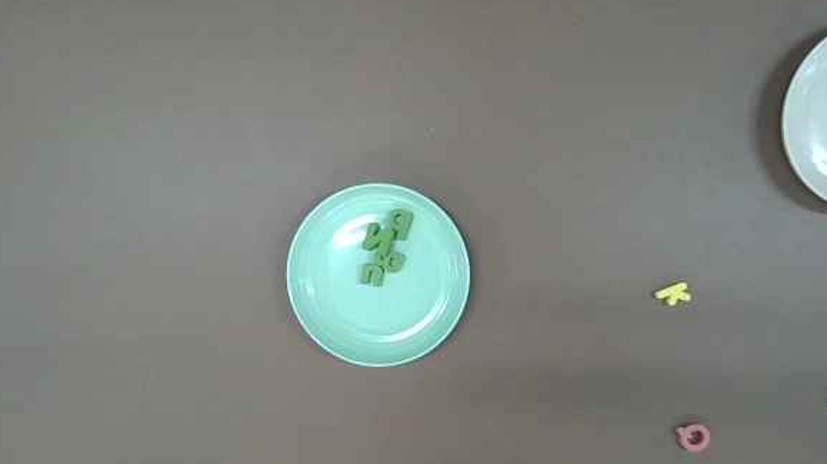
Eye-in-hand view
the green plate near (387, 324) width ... 0.20 meters
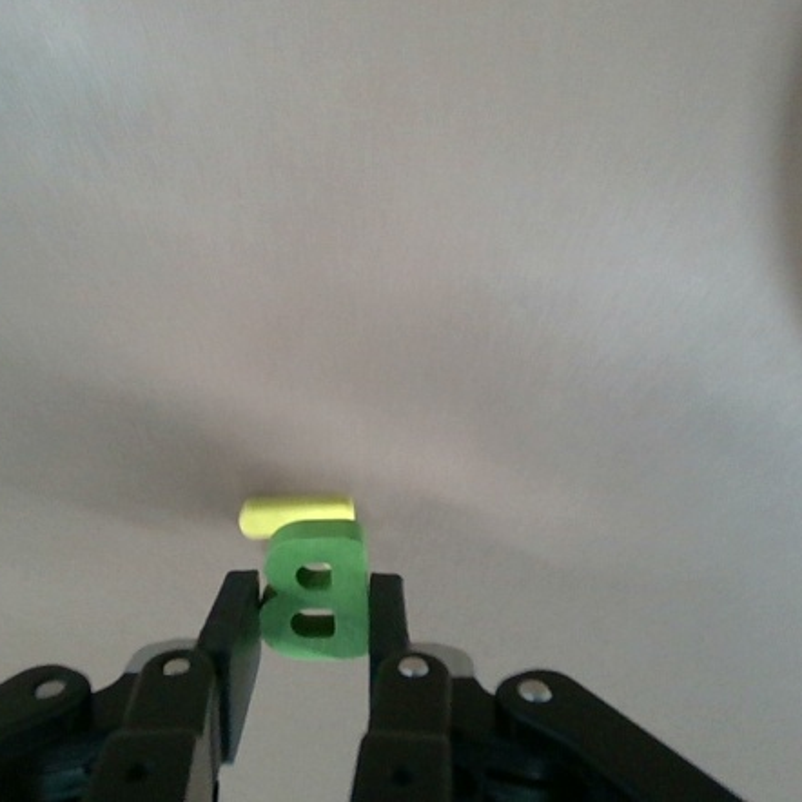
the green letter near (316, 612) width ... 0.02 meters
